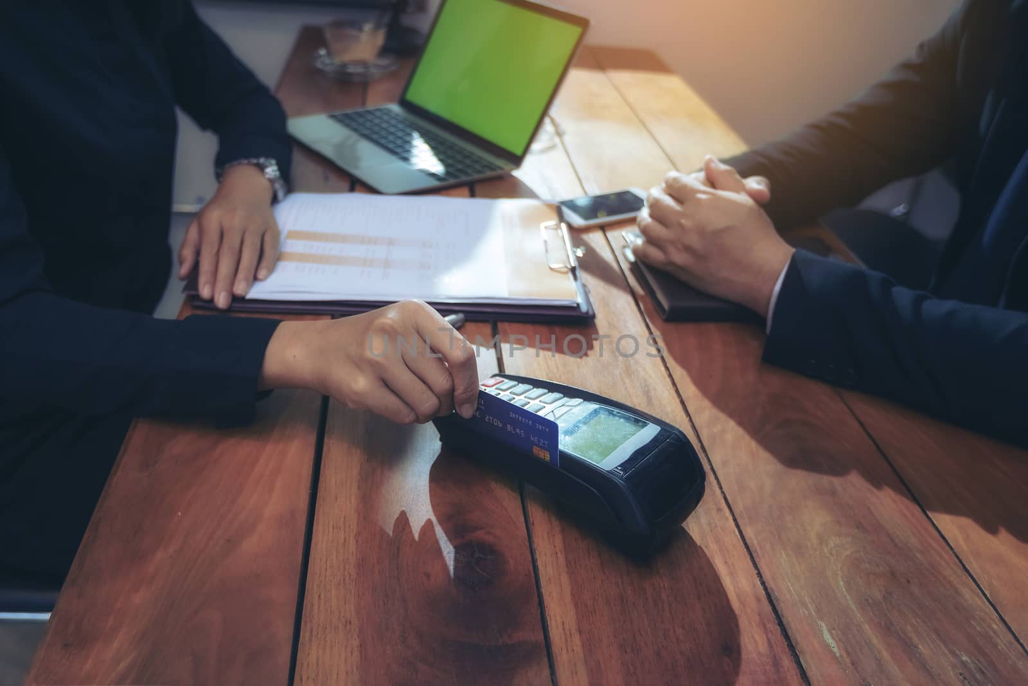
Operator: Compare the blue credit card with the white document: which one is closer to the camera?
Robot: blue credit card
Operator: What's the span of the clipboard along its longest direction? Measure in mm. Leave out the unit.
Robot: 301
Operator: Which of the leather folder seen at (x=694, y=299) and the laptop keyboard is at the greater distance from the camera?
Robot: laptop keyboard
